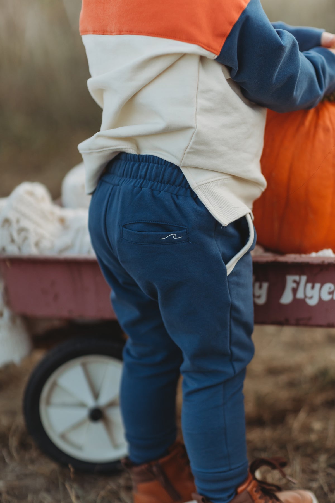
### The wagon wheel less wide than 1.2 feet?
Yes

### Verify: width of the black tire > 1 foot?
No

